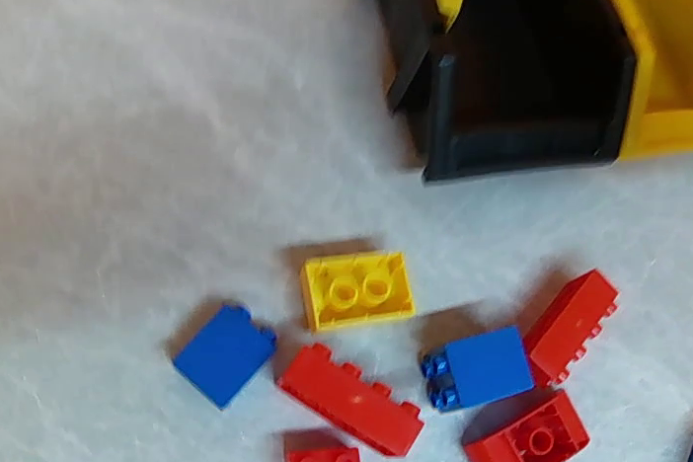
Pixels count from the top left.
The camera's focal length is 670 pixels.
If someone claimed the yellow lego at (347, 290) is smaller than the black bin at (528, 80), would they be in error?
no

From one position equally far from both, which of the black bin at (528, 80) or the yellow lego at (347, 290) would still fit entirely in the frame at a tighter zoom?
the yellow lego

